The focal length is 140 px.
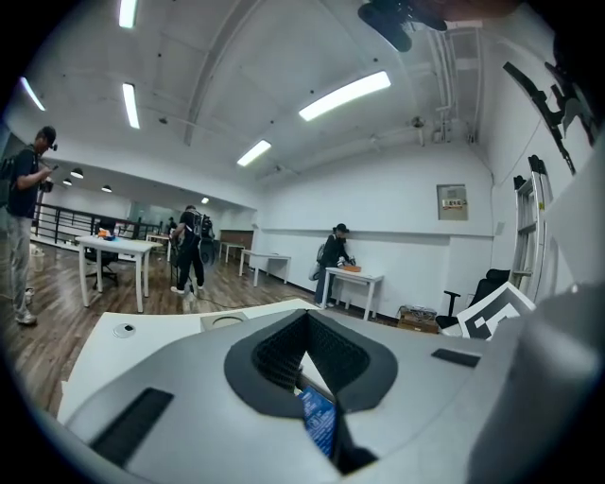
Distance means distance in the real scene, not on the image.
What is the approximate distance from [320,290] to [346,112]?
10.316ft

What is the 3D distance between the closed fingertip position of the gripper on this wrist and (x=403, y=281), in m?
2.503

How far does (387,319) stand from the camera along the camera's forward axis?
2018 mm

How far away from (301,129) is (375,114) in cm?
141.2

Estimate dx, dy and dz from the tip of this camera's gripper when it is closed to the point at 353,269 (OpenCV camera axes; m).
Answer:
(0.780, 0.428, 2.127)

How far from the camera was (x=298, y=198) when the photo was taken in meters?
3.652

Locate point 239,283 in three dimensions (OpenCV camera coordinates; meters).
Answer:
(-1.492, 0.984, 3.048)

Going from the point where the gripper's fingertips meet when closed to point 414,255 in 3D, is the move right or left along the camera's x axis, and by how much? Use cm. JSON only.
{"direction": "right", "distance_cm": 170.3}

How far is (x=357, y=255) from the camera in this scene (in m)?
2.534

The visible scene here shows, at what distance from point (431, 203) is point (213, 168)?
5186 mm

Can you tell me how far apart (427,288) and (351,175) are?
2.478m

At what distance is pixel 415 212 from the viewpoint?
74.94 inches

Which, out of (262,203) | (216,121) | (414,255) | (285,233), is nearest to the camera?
(414,255)

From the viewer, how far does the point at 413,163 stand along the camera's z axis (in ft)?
6.318

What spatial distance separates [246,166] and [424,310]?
5361 millimetres

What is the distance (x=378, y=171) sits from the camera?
2.347m

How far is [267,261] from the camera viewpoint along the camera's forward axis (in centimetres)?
432.5

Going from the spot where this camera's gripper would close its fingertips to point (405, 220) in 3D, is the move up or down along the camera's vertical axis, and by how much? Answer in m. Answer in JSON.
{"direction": "up", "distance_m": 0.368}

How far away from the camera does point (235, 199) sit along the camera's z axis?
415.3 centimetres

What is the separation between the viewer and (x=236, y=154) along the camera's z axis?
134.36 inches

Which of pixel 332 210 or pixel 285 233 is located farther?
pixel 285 233

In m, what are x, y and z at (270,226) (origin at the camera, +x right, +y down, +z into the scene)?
(-1.040, -0.432, 4.321)

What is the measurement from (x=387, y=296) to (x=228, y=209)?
20.673ft

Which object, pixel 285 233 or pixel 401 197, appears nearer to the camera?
pixel 401 197

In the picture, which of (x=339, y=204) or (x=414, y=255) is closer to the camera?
(x=414, y=255)

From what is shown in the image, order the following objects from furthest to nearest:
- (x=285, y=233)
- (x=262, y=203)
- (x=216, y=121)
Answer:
(x=262, y=203) > (x=285, y=233) > (x=216, y=121)

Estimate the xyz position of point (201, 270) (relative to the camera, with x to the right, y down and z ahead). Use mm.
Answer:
(-1835, 545, 2207)
